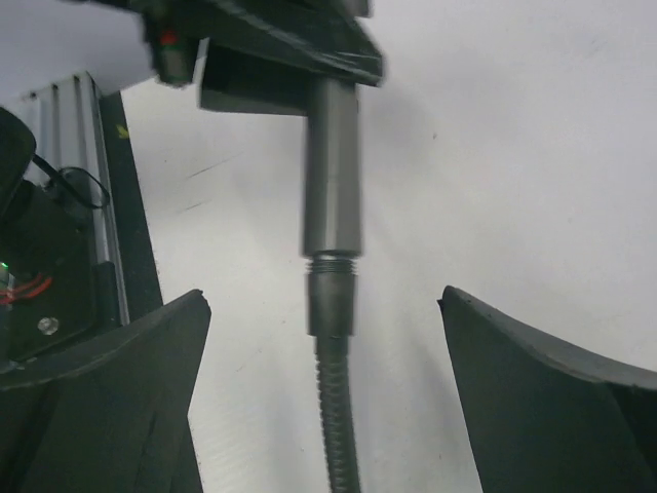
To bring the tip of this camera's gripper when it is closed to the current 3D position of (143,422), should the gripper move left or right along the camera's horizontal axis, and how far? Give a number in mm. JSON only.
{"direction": "left", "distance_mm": 44}

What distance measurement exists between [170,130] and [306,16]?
1.080 ft

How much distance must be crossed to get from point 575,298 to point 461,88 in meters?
0.239

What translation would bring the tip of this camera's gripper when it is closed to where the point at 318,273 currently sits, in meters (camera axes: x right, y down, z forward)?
(-0.003, -0.009, 0.014)

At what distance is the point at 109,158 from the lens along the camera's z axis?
443 millimetres

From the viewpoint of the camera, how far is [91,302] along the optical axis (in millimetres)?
314

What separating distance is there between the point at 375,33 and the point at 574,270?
0.368 m

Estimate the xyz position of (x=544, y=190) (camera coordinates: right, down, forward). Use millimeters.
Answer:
(170, -49, 315)

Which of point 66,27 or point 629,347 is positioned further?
point 66,27

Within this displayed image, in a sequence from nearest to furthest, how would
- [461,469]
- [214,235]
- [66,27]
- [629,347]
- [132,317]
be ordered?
[461,469] → [629,347] → [132,317] → [214,235] → [66,27]

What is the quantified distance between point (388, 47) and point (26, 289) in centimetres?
43.6

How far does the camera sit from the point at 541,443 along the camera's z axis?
80 millimetres

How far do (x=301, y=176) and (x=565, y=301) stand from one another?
0.233 metres

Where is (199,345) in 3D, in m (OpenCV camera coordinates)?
(-0.045, 0.033, 0.139)

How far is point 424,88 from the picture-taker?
40.8 centimetres

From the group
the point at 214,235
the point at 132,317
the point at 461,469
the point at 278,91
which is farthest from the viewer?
the point at 214,235

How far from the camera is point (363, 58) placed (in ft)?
0.541

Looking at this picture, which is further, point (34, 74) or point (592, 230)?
point (34, 74)

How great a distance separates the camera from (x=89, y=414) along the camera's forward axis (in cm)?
7.6

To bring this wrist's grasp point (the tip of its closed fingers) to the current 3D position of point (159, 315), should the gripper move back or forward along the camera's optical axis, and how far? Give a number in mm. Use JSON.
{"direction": "back", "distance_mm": 36}

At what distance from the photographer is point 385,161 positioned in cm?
36.0

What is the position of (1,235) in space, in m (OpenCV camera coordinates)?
(-0.240, -0.012, 0.290)

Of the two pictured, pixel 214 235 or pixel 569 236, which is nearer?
pixel 569 236

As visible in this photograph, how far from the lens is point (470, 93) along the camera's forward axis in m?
0.393

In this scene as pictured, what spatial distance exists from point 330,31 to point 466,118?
0.827 feet

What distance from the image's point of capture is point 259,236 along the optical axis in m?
0.336

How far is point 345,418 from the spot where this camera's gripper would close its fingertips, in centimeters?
5.4
